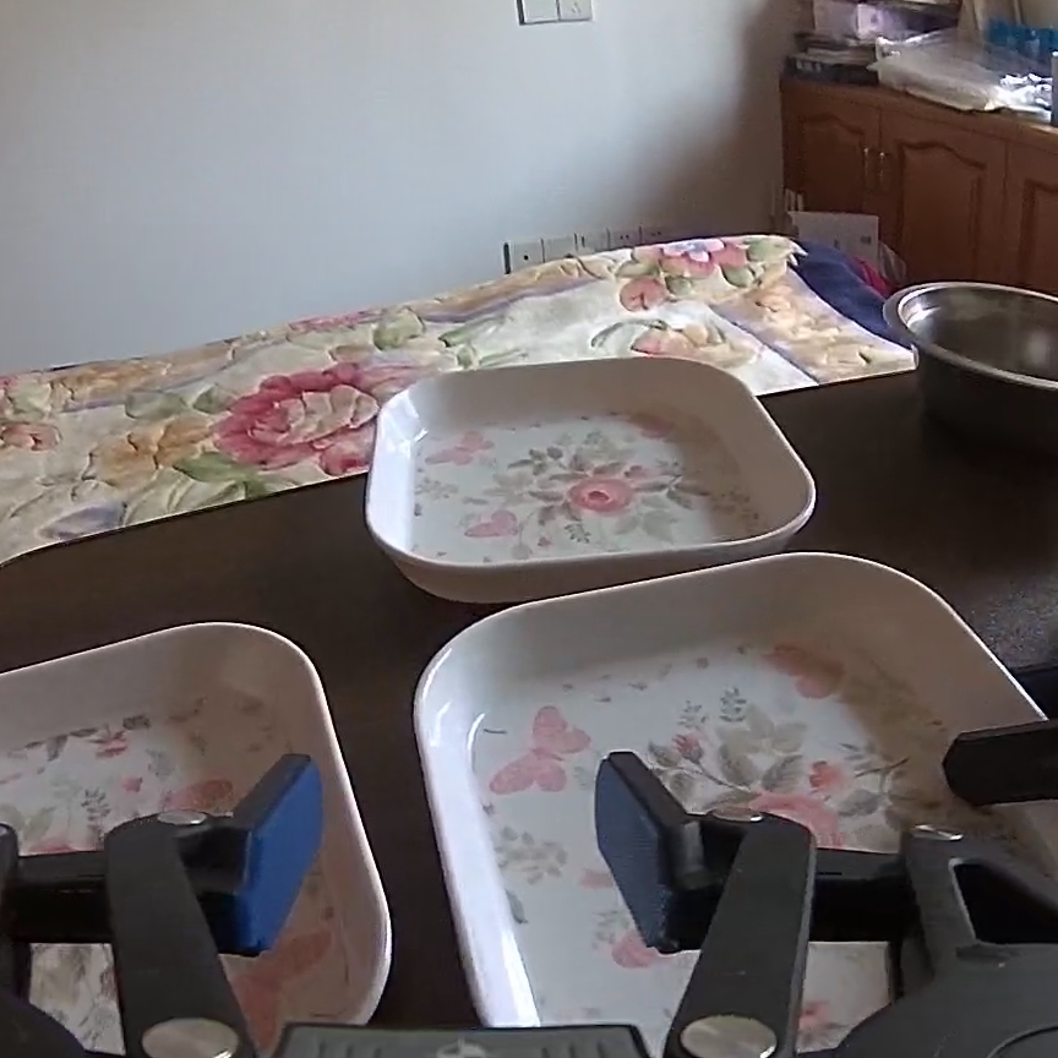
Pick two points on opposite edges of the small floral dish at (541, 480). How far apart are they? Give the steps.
Physical size ≈ 15.4 cm
Edges: (366, 499), (796, 456)
Size in pixels = √((796 − 366)² + (499 − 456)²) = 432 px
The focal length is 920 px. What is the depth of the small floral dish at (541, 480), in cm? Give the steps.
Distance = focal length × physical size ÷ size in pixels = 920 × 15.4 ÷ 432 = 32.8 cm
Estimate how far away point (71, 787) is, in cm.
23.5
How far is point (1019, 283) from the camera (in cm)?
147.3
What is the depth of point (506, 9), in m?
1.768
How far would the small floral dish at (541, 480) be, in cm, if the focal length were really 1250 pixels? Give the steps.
Distance = focal length × physical size ÷ size in pixels = 1250 × 15.4 ÷ 432 = 44.6 cm
